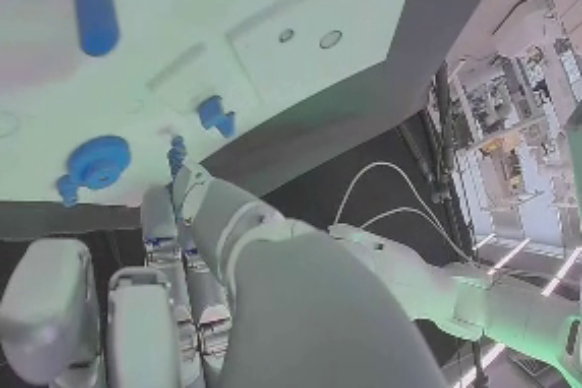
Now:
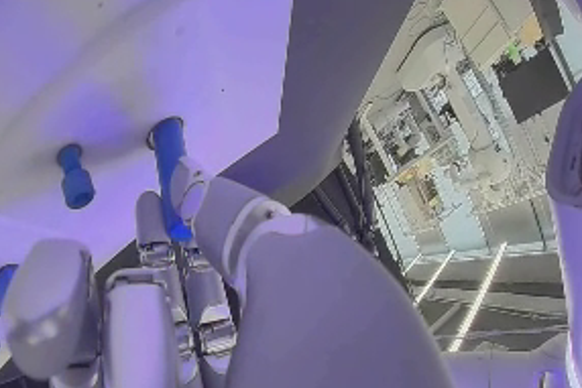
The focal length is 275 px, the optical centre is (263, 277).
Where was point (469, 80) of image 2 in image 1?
[567, 61]
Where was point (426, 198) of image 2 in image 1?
[508, 174]
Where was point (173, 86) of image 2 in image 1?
[338, 15]
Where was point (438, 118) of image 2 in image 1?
[532, 94]
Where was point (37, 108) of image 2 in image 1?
[278, 6]
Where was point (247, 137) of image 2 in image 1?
[364, 58]
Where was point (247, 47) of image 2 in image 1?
[378, 1]
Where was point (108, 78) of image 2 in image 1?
[313, 2]
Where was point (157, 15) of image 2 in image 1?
out of view
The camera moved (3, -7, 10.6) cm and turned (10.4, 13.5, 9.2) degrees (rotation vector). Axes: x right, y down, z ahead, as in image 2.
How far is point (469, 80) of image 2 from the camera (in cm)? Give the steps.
Match in image 1: (567, 61)
Lens distortion: too large to triangulate
Depth by eye ~ 190.4 cm
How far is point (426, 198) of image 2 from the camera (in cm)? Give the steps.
Match in image 1: (508, 174)
Lens distortion: too large to triangulate
Depth by eye ~ 314.7 cm
